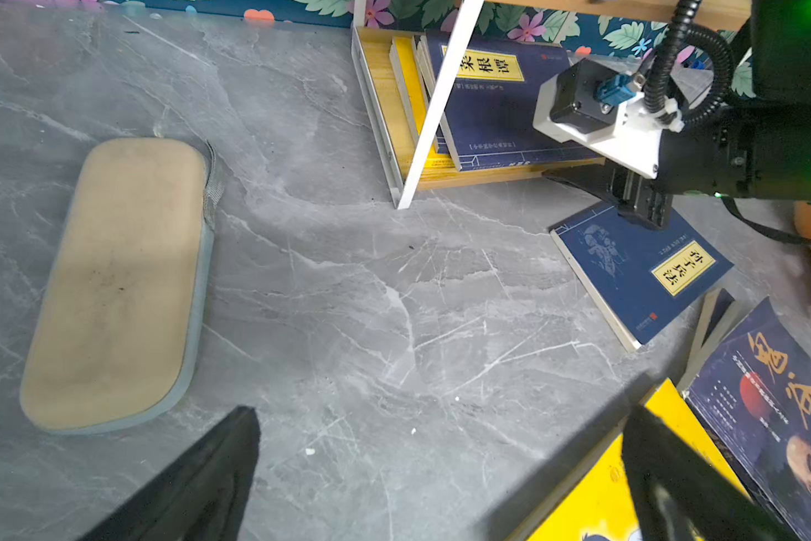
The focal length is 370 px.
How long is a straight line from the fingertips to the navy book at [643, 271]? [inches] 14.4
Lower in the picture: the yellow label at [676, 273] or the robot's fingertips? the robot's fingertips
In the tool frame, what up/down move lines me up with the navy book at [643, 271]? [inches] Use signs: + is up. -5.3
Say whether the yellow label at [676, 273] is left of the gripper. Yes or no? no
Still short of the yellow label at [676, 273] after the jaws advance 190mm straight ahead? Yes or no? yes
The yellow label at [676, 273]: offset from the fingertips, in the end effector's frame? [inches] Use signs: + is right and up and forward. 10.1, -5.6, 10.5
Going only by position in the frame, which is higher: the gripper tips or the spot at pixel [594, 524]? the gripper tips
